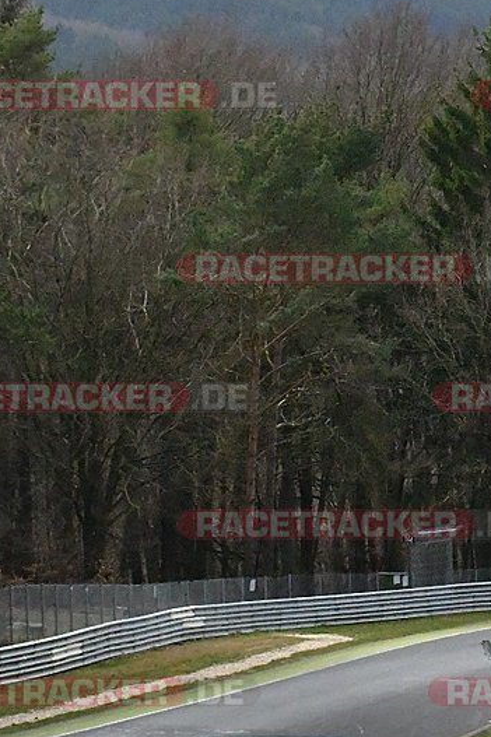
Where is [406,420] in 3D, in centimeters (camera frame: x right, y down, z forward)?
(513, 165, 7510)

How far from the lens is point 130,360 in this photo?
65111 millimetres

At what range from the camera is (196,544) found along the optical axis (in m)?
80.0

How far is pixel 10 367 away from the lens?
6760cm

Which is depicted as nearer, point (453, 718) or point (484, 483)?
point (453, 718)

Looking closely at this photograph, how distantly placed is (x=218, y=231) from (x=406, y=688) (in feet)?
78.2

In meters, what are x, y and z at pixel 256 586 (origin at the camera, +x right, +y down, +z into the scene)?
(0.29, 5.53, 59.95)

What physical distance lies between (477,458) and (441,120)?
35.5ft

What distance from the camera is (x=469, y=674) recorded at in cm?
4744

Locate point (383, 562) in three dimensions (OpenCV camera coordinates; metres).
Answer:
(4.68, 6.56, 79.64)

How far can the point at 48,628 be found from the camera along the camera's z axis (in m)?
50.1

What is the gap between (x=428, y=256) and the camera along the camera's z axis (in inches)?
2869

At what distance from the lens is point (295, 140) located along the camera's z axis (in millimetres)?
69223

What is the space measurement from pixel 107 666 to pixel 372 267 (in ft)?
78.8

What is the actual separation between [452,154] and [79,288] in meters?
15.8

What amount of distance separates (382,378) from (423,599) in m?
11.0

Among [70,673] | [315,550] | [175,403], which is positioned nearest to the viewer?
[70,673]

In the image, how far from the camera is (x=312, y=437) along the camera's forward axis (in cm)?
7207

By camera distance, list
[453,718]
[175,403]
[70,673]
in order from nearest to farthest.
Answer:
[453,718] < [70,673] < [175,403]

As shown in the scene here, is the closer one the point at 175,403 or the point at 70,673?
the point at 70,673

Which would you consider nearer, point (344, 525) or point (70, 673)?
point (70, 673)

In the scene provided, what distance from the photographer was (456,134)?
245 ft

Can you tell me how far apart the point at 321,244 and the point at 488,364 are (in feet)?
21.6
